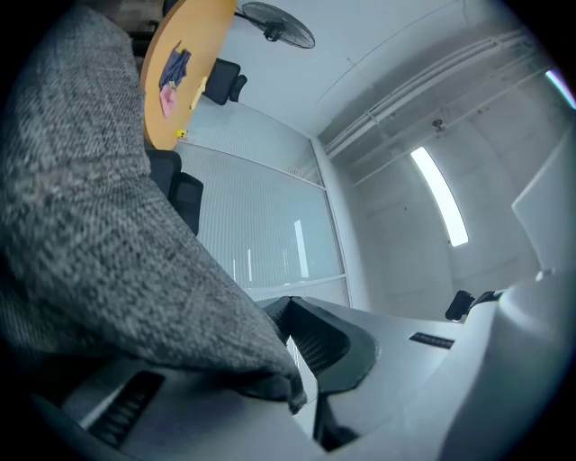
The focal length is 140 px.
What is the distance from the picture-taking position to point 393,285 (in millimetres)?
1721

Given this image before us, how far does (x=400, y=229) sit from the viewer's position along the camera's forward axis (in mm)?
1779

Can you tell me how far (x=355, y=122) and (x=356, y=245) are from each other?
6.119 ft

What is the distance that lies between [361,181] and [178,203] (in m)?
2.32

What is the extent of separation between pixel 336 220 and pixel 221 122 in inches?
63.92

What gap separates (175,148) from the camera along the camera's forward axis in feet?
2.41

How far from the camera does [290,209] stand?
122.2 cm

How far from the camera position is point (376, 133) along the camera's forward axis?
1881mm

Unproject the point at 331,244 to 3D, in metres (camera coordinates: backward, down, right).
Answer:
(-1.413, 0.168, 0.463)

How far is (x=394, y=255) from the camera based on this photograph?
1.80 metres

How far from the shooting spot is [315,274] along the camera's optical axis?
1149 millimetres

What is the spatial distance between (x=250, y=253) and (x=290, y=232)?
39.3 cm

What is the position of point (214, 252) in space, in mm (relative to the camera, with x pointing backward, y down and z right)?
(-748, 142, -441)

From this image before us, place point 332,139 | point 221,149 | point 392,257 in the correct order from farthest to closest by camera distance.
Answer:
point 332,139 > point 392,257 > point 221,149

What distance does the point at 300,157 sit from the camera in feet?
5.30

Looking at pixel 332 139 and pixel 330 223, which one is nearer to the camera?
pixel 330 223

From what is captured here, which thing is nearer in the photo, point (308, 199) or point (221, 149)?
point (221, 149)
